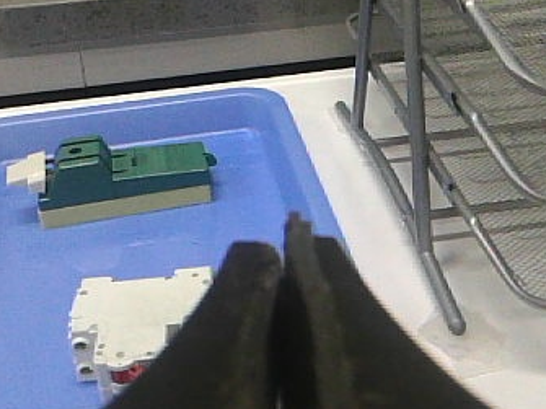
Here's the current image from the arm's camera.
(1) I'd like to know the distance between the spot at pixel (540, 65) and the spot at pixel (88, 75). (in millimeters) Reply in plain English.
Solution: Between the spot at pixel (540, 65) and the spot at pixel (88, 75), the distance is 436 millimeters.
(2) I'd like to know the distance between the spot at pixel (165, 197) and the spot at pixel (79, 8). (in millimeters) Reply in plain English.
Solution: Between the spot at pixel (165, 197) and the spot at pixel (79, 8), the distance is 211 millimeters.
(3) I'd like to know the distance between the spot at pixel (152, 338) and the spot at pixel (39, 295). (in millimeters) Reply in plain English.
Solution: Between the spot at pixel (152, 338) and the spot at pixel (39, 295), the distance is 116 millimeters.
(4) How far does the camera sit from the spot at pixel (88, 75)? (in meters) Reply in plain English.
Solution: Along the camera's viewing axis, the spot at pixel (88, 75) is 0.705 meters out.
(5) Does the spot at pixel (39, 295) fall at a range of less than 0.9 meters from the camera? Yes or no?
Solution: Yes
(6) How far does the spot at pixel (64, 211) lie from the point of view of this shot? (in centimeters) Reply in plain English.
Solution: In this image, the depth of the spot at pixel (64, 211) is roughly 54.8 centimeters.
